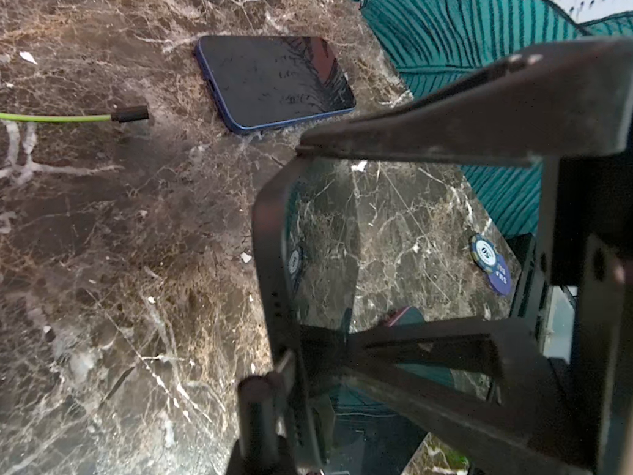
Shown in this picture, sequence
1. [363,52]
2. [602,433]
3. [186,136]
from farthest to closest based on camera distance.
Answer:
[363,52]
[186,136]
[602,433]

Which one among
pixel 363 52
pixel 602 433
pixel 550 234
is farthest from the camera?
pixel 363 52

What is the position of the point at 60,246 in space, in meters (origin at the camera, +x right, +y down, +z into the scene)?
(-0.122, 0.004, 0.181)

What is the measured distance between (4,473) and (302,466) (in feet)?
0.415

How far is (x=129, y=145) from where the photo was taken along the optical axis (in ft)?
0.726

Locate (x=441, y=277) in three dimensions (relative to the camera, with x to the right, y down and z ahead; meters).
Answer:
(0.112, 0.033, 0.401)

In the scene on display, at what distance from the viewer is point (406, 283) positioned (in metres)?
0.361

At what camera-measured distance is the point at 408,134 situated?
0.346 feet

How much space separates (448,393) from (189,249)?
0.152 metres

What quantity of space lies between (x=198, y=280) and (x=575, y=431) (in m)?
0.173

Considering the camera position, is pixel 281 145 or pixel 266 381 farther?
pixel 281 145

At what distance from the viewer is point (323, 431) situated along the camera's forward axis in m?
0.109

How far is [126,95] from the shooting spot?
0.229 meters

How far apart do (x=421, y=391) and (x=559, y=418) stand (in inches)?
1.39

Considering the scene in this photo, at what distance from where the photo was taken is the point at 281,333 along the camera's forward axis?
0.092m

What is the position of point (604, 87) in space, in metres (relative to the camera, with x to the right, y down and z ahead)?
(0.054, -0.027, 0.086)

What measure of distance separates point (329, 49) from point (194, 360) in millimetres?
291

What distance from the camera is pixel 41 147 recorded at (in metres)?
0.187

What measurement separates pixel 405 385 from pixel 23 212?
0.176 metres

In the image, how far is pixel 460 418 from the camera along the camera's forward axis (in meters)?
0.127

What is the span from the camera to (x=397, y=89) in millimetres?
459

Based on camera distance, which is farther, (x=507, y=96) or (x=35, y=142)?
(x=35, y=142)

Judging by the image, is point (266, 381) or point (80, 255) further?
point (80, 255)
